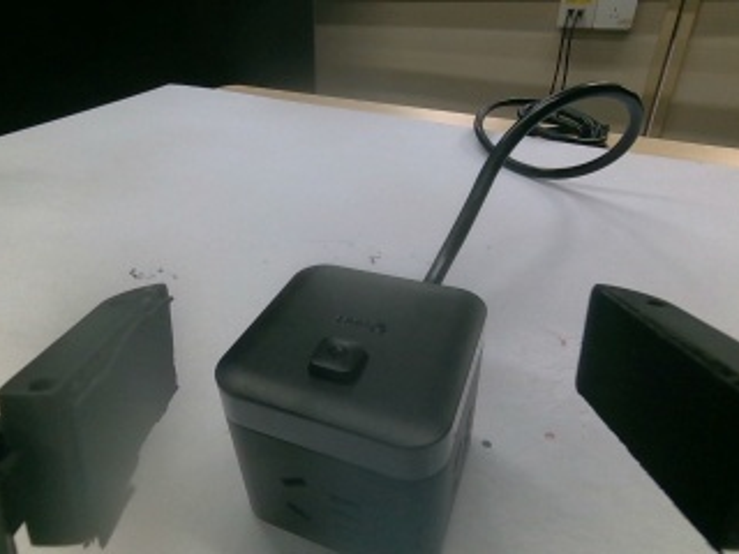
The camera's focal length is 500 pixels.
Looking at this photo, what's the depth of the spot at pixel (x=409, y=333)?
13.2 cm
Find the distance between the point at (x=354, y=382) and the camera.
11.8 cm
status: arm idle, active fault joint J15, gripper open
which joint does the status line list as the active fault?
The active fault is on joint J15.
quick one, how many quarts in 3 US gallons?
There are 12 quarts in 3 US gallons.
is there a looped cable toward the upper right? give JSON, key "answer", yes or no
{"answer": "yes"}
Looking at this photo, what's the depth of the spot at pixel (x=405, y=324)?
13.5 cm
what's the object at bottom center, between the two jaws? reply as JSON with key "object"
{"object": "dark cube-shaped power strip"}
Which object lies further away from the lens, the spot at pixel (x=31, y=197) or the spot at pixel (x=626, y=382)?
the spot at pixel (x=31, y=197)
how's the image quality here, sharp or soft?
It's a bit soft and grainy, with fine details blurred.
